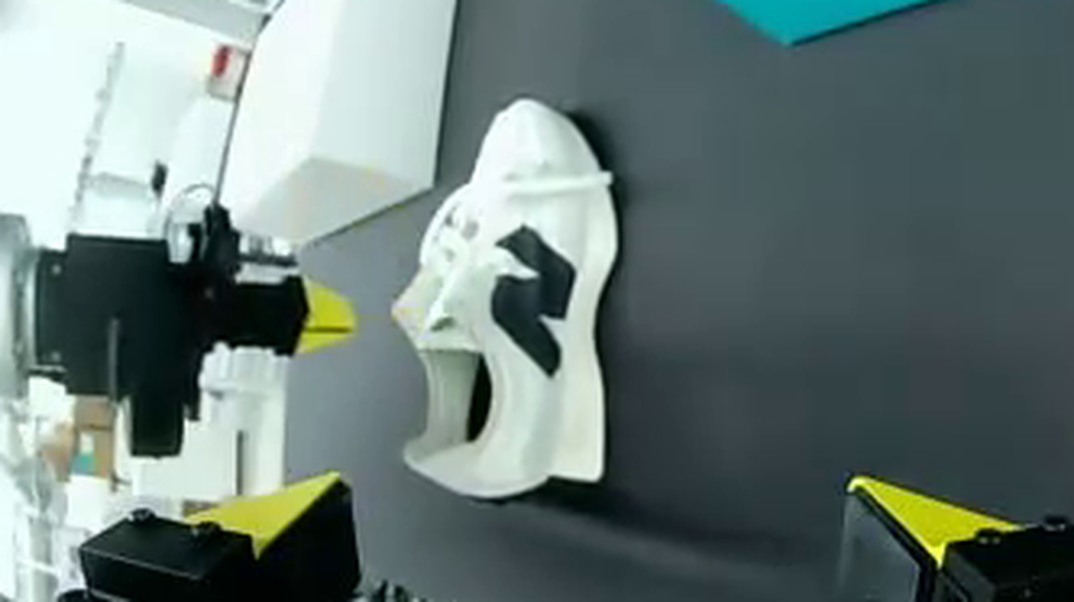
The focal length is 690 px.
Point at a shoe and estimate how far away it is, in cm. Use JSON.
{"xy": [515, 254], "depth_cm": 44.8}
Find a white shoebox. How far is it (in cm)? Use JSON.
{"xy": [334, 140], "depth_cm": 60.6}
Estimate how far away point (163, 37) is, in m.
4.034
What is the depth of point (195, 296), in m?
0.312
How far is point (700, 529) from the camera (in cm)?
37.8
